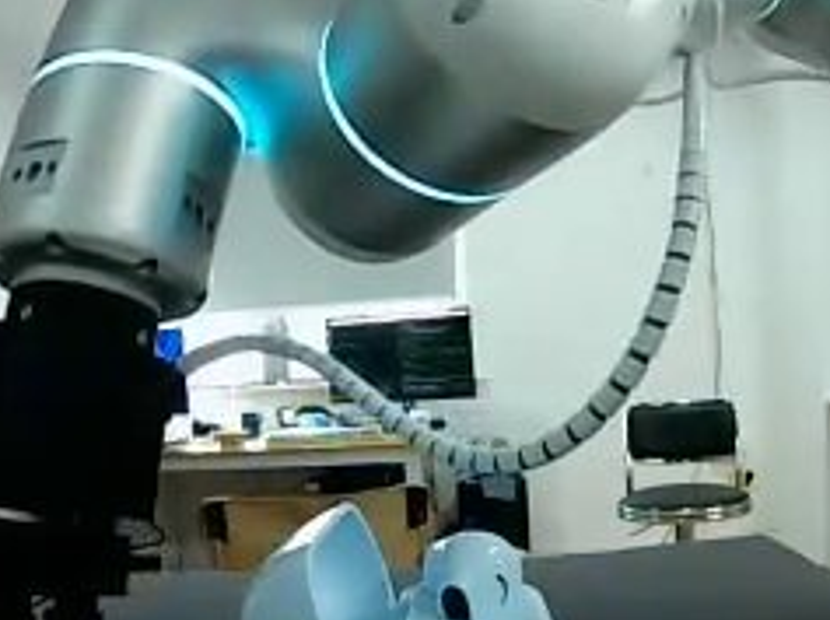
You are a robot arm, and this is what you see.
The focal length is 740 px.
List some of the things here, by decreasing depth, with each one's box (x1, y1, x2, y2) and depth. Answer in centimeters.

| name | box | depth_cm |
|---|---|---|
| computer monitor | [326, 308, 476, 403] | 270.8 |
| black office chair | [616, 399, 753, 543] | 202.0 |
| cardboard box | [203, 487, 431, 571] | 146.6 |

